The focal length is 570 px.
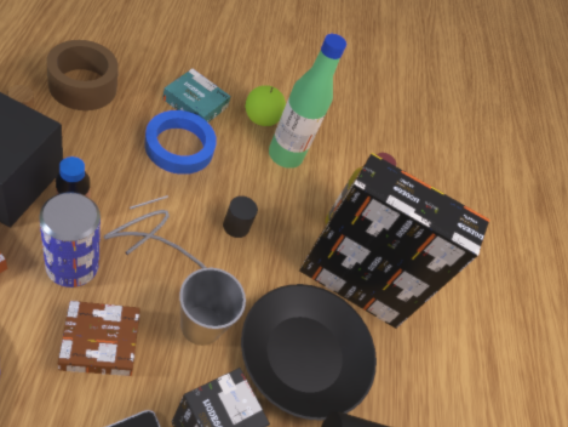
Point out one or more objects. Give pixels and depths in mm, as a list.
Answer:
- cup (210, 305): 740 mm
- bottle (307, 106): 817 mm

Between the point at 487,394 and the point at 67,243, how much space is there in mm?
588

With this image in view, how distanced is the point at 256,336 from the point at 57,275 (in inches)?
10.21

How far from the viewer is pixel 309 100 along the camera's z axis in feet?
2.662

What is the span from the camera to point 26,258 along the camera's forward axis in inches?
28.12

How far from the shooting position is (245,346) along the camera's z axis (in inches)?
27.95

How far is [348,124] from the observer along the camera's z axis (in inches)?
40.30

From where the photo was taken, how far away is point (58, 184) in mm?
705

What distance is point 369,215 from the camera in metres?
0.680

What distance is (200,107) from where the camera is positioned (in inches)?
35.80

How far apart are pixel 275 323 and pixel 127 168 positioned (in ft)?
1.039

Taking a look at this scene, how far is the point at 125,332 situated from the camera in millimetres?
670

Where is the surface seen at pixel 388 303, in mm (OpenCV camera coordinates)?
(140, 122, 782)

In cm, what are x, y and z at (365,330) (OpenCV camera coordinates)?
(10.8, 15.7, 77.1)
